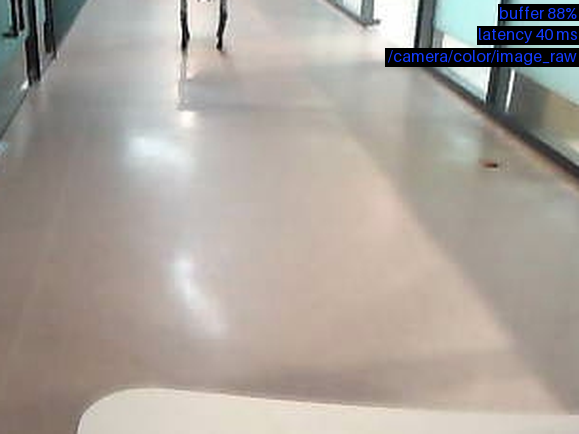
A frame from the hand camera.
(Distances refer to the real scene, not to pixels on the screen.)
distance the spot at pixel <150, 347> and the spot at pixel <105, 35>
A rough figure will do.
Around 414 centimeters.

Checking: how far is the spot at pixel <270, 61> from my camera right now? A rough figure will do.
The depth is 524 centimeters.

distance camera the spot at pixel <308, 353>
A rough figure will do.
205 centimeters, roughly.

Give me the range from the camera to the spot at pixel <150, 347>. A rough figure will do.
Looks like 203 centimeters.

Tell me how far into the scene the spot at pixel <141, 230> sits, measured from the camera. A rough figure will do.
About 271 centimeters.

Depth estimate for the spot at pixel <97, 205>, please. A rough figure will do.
About 292 centimeters from the camera.

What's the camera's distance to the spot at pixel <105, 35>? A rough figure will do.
About 576 centimeters from the camera.

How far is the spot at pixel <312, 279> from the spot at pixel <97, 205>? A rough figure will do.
Straight line: 90 centimeters.

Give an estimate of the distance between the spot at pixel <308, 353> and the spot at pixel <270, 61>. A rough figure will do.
Around 344 centimeters, point to point.

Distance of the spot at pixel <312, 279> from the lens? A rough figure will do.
It's about 243 centimeters away.

